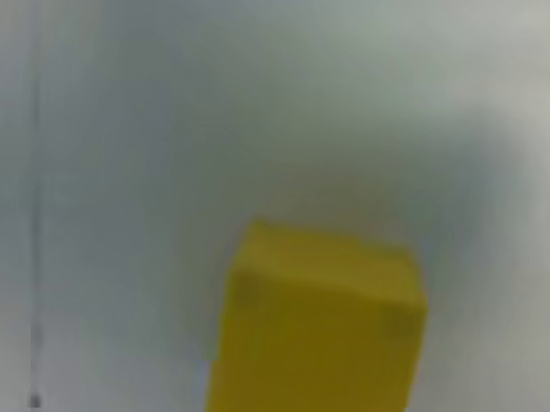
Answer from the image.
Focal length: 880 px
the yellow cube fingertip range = 2.3 inches
